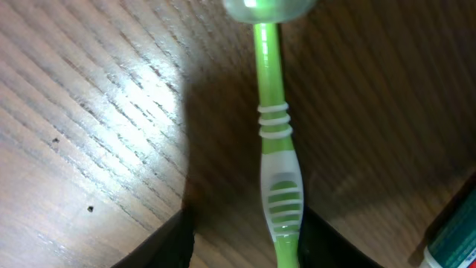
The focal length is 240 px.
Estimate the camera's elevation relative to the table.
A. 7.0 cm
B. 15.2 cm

A.

